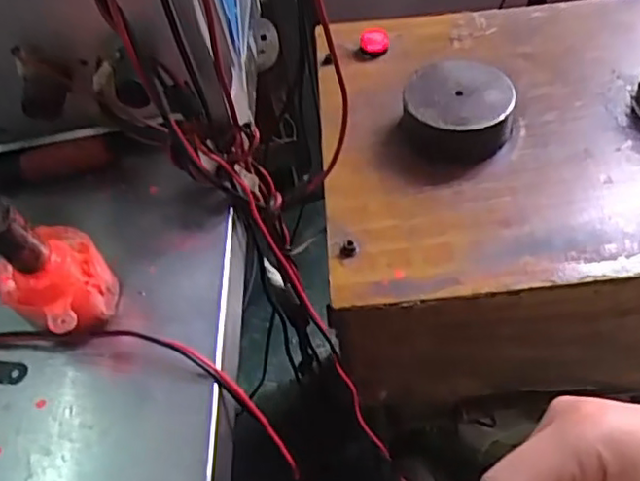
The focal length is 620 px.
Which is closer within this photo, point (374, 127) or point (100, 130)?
point (100, 130)

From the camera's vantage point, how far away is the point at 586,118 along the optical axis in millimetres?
541

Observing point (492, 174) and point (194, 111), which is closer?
point (194, 111)

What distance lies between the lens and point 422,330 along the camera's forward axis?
1.550 feet

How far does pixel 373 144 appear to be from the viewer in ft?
1.818

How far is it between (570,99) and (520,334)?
22.3 centimetres

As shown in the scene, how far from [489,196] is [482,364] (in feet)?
0.479

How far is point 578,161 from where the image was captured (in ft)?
1.668

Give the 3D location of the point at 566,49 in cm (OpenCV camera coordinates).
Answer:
(24.2, -18.7, 60.2)

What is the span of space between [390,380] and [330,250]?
13.3 centimetres

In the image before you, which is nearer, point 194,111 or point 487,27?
point 194,111

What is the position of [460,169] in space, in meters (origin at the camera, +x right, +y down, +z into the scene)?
(0.120, -0.059, 0.523)

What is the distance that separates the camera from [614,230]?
460 millimetres

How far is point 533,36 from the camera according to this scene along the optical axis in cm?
62.1

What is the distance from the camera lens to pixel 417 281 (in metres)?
0.453

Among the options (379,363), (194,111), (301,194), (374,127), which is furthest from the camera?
(301,194)

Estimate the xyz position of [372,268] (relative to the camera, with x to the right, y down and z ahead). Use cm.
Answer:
(4.0, 2.1, 46.5)

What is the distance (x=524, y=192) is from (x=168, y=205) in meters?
0.273

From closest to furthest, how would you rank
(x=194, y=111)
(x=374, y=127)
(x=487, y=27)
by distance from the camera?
1. (x=194, y=111)
2. (x=374, y=127)
3. (x=487, y=27)

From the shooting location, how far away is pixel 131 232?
44.3cm

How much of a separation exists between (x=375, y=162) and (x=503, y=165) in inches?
4.27

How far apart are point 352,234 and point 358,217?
0.66 inches

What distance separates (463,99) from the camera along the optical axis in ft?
1.698
